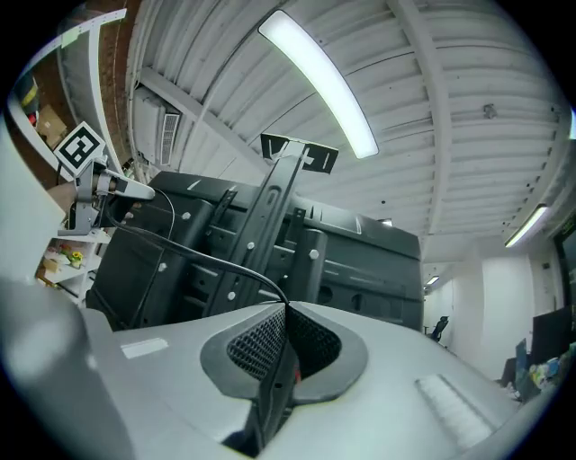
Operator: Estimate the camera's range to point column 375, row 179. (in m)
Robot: 1.493 meters
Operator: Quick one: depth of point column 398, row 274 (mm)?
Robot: 328 millimeters
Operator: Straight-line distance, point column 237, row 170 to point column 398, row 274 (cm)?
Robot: 236.9 centimeters
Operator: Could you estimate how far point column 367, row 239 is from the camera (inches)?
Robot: 14.6 inches
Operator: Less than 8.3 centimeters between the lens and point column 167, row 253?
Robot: no
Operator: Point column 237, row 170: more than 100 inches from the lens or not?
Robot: no
